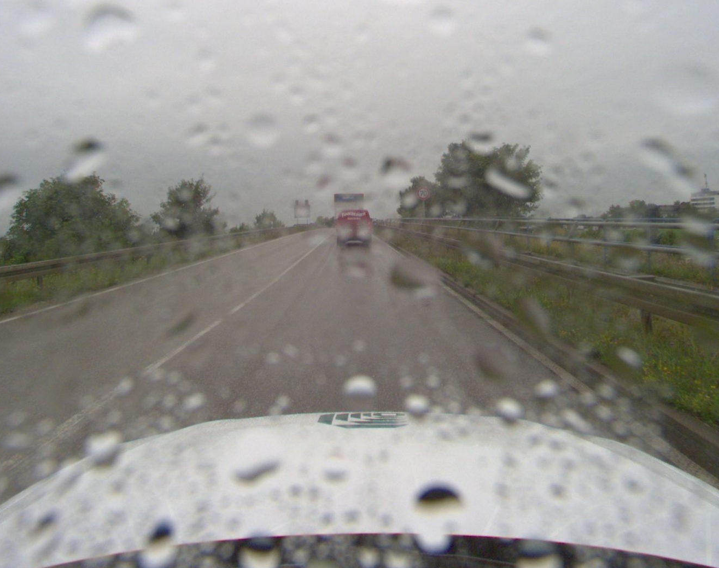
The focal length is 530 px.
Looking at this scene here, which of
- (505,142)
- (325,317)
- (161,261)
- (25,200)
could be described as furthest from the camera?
(505,142)

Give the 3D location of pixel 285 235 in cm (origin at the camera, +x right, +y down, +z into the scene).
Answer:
(-653, -425, 4648)

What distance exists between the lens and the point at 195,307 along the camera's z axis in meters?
9.32

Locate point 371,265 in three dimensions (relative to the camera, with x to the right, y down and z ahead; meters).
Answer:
(0.63, -0.95, 27.12)

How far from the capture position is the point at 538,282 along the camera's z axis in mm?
8793

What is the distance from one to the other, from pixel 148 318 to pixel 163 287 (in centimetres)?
385

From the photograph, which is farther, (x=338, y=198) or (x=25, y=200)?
(x=338, y=198)

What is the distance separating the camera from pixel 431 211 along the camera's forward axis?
59988 millimetres

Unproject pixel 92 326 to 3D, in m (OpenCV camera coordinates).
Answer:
(-3.94, 0.59, 7.94)

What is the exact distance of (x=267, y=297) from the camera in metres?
10.3

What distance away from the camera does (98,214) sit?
21598 mm

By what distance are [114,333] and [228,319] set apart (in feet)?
5.15

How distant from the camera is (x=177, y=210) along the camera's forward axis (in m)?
35.9

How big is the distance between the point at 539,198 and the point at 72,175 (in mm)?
24782

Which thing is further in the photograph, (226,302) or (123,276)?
(123,276)

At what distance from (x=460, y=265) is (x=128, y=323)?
289 inches

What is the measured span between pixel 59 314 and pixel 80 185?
47.9 feet

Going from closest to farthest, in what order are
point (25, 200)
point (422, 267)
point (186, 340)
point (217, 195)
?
point (186, 340) → point (422, 267) → point (25, 200) → point (217, 195)

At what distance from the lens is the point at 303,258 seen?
19892 millimetres

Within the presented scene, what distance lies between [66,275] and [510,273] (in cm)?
1029

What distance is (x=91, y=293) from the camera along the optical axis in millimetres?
11546

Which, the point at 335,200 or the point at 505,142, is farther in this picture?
the point at 335,200

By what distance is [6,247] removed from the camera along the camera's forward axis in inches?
790
